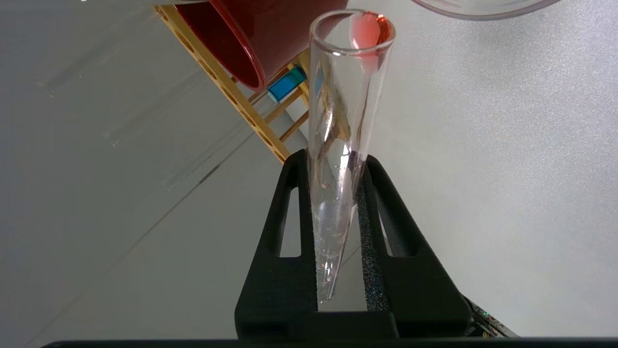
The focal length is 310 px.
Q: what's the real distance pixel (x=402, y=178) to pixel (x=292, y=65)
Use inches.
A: approx. 7.2 inches
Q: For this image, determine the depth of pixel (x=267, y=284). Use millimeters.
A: approx. 75 millimeters
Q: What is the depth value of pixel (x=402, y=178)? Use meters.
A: approx. 0.376 meters
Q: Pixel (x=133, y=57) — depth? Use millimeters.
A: approx. 437 millimeters
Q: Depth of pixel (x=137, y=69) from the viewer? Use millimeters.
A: approx. 445 millimeters
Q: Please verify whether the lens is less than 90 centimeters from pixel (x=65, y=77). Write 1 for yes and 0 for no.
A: 1
